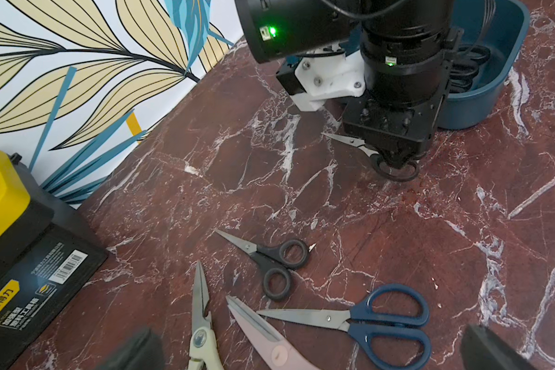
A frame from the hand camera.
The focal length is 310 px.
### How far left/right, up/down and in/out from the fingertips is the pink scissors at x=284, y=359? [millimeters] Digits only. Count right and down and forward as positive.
-24, +195, +117

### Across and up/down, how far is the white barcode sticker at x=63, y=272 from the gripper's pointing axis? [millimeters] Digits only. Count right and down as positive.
-315, +211

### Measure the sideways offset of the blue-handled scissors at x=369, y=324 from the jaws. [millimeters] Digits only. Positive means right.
+52

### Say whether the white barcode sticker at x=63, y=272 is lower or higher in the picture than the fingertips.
higher

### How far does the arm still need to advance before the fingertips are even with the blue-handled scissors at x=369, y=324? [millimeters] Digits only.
125

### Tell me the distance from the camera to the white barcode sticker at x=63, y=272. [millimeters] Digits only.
399

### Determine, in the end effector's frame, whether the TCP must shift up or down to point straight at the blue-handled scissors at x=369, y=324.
down

